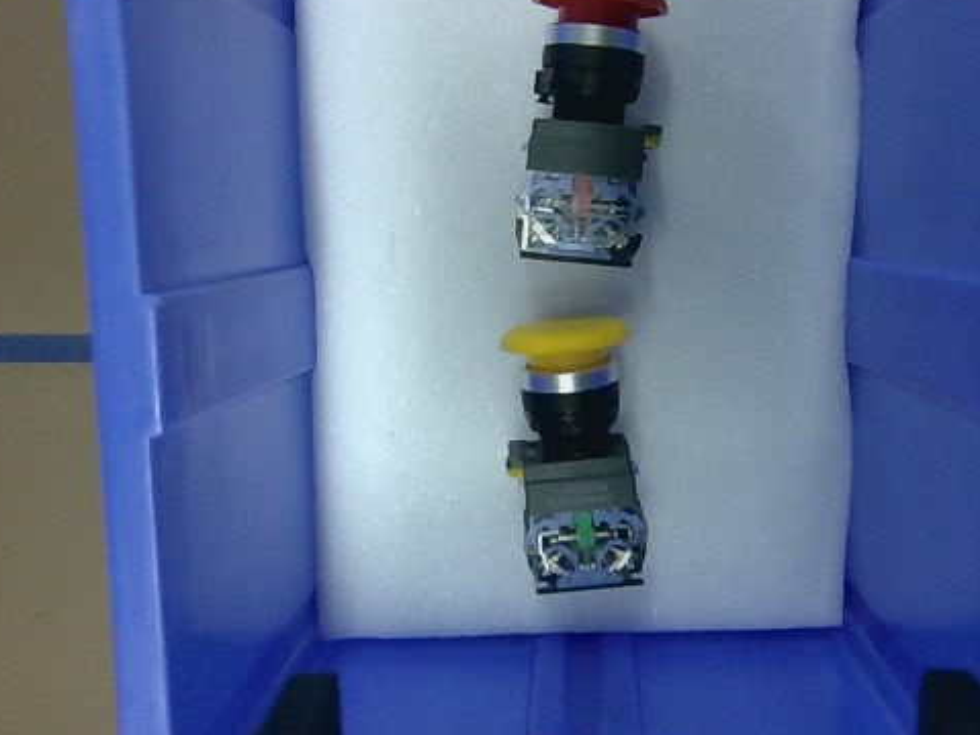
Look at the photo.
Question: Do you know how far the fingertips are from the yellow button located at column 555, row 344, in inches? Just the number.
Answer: 5

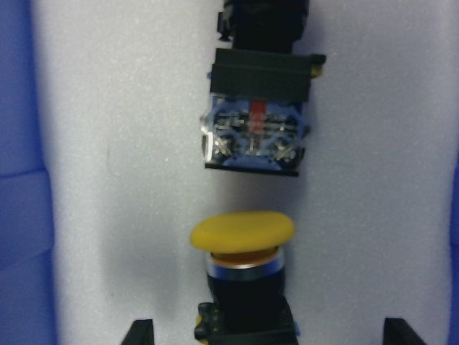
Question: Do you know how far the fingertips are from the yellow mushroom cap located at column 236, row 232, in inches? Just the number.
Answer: 2

